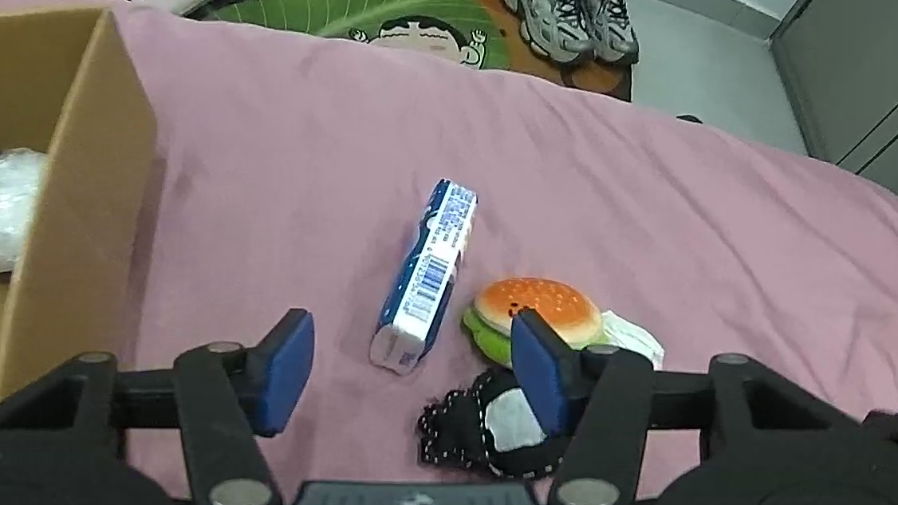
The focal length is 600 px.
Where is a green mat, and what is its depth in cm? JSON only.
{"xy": [373, 10], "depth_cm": 104.5}
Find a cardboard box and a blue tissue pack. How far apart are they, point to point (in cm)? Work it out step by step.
Cardboard box: pixel (102, 159), depth: about 20.0 cm
Blue tissue pack: pixel (425, 279), depth: about 22.9 cm
Gap across the image: about 12.9 cm
Depth gap = 22.9 - 20.0 = 2.9 cm
Total distance = sqrt(gap across the image^2 + depth gap^2) = sqrt(12.9^2 + 2.9^2) = 13.2 cm
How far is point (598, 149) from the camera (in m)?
0.338
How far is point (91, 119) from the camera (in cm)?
19.0
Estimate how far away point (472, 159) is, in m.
0.318
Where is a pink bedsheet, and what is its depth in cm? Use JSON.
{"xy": [620, 191], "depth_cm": 32.4}
